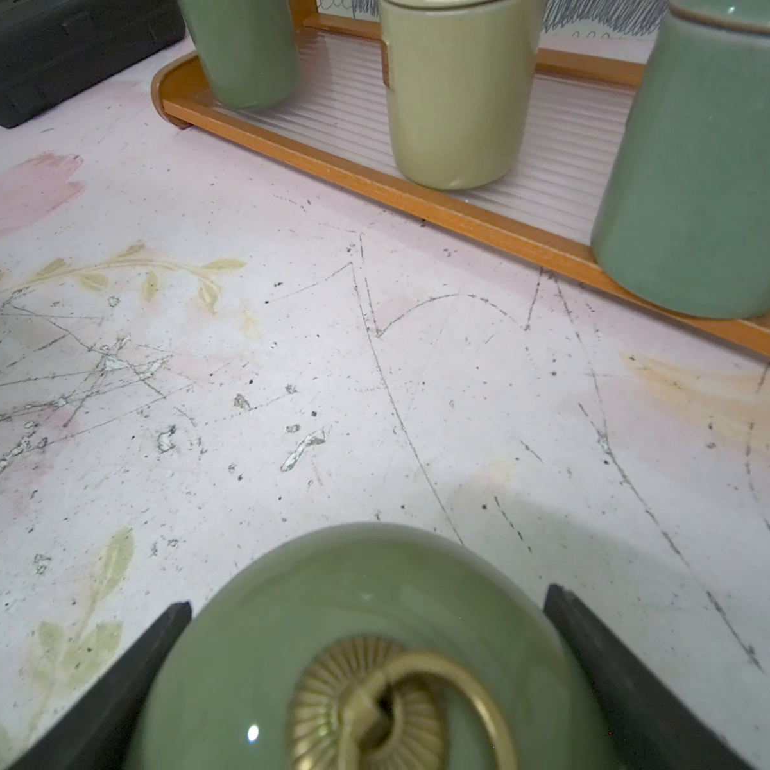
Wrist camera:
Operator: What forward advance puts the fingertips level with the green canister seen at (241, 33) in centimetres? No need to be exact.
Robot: Measured along the approach axis, the fingertips are short of the green canister seen at (241, 33) by 30 centimeters.
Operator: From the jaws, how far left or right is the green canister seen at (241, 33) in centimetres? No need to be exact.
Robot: To line the gripper up with the green canister seen at (241, 33), it needs to move 9 centimeters to the left.
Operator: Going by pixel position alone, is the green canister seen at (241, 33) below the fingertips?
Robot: No.
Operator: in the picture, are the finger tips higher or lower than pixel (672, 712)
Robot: In the picture, the finger tips appear higher than pixel (672, 712).
